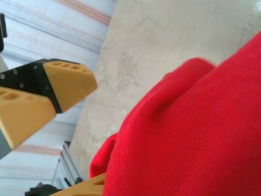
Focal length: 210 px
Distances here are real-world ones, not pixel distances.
The segment joining the spot at (36, 156) and the spot at (48, 36) has a length of 43 cm.
Seen from the camera, the spot at (99, 176) lies at a depth of 8 cm.
Seen from the camera, of the spot at (48, 36) and the spot at (113, 125) the further one is the spot at (48, 36).
The spot at (89, 83) appears at a camera distance of 21 cm.
From the viewpoint of this photo, the spot at (63, 96) is 23 cm away.
The spot at (52, 15) sits 68 cm from the camera.
The estimated depth of the spot at (36, 156) from the camera is 76 cm.
